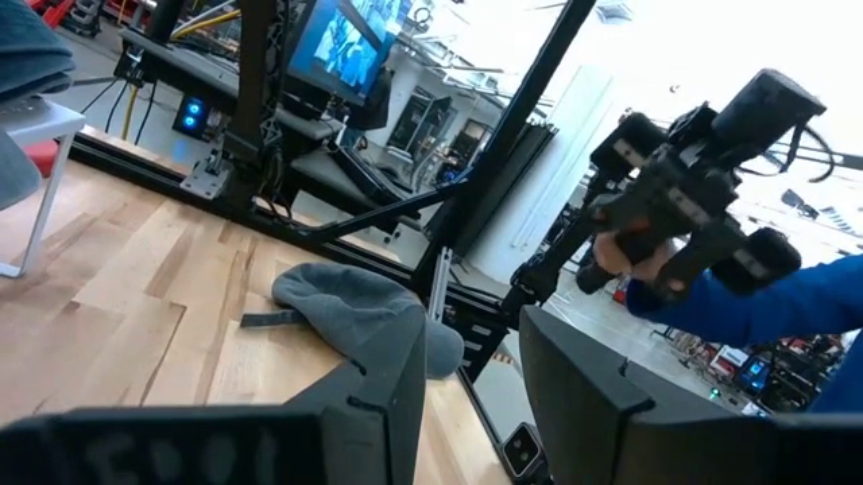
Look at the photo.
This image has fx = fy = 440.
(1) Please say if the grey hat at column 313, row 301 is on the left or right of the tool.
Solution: Looks like left.
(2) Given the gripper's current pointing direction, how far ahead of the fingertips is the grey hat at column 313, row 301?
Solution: 31.9 cm.
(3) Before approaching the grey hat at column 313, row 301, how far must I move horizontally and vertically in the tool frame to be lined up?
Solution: You'd move 14.1 cm to the left and 15.7 cm down.
